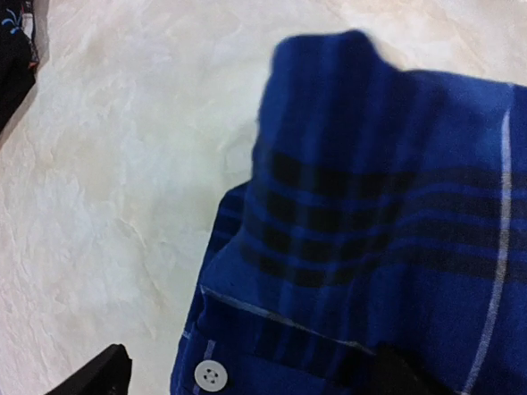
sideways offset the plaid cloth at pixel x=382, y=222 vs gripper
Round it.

Right by 5 cm.

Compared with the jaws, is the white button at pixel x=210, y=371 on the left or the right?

Left.

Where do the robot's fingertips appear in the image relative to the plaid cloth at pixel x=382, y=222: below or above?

Below.

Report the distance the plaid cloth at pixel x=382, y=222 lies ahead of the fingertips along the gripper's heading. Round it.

3 cm.

